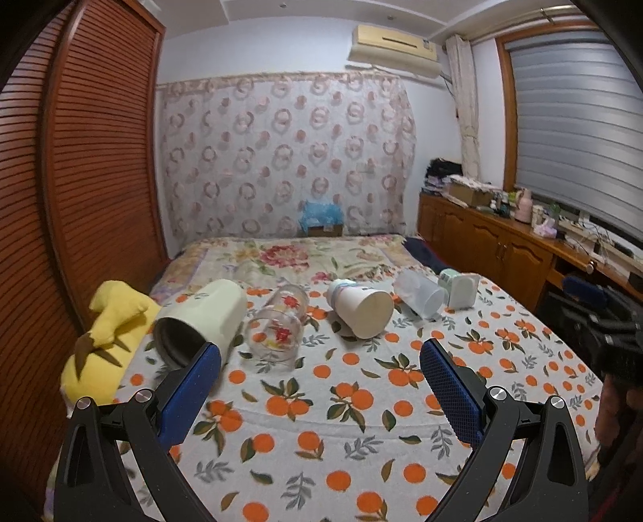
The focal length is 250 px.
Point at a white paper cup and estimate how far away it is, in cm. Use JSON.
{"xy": [361, 307], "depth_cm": 30.7}
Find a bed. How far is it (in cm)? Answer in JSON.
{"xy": [305, 406], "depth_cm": 23.2}
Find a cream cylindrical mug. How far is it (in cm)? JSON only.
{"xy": [201, 317], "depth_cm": 23.7}
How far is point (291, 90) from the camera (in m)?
1.695
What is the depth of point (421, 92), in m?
1.801
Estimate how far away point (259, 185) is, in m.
2.024
